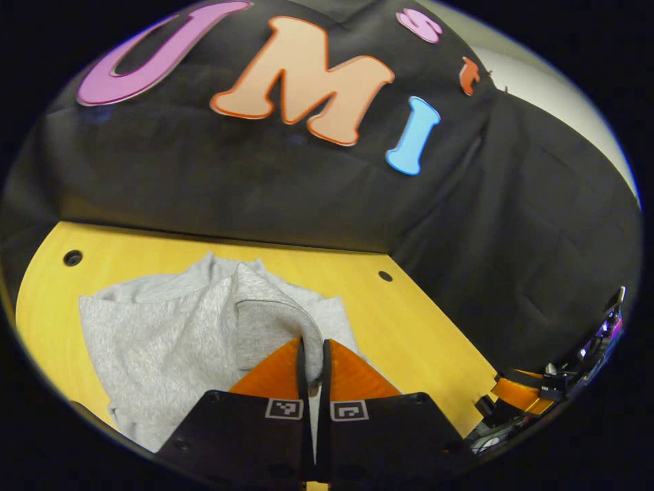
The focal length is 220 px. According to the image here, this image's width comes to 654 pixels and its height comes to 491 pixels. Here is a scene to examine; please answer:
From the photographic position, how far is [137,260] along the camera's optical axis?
29.1cm

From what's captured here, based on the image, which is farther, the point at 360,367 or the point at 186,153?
the point at 186,153

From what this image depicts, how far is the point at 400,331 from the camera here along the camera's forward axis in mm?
426

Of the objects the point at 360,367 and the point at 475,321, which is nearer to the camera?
the point at 360,367

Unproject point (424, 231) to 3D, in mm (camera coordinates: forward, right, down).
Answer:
(675, 326, -54)

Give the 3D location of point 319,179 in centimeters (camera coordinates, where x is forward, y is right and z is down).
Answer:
(43.0, -1.5, -15.5)

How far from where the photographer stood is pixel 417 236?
0.689 m

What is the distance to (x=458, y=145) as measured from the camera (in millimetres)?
512

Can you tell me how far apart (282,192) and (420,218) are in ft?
1.486

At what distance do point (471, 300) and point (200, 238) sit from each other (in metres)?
0.808

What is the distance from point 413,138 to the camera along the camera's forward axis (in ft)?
1.455

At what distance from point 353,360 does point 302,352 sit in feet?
0.098

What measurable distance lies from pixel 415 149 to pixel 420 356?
0.547 m

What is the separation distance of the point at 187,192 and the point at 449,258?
0.752m

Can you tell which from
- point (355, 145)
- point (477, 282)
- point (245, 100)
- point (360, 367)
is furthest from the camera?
point (477, 282)

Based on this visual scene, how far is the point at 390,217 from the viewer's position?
0.588 m

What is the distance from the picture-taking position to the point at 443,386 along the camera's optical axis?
0.304 metres

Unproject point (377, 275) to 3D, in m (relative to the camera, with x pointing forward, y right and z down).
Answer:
(0.603, 0.143, 0.097)

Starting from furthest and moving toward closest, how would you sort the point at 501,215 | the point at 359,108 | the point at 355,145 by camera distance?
the point at 501,215 → the point at 355,145 → the point at 359,108

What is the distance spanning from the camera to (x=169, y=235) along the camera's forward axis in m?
0.385

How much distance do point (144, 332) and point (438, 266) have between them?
31.22 inches

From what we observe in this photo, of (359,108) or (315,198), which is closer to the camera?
(359,108)

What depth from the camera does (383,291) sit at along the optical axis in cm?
54.8
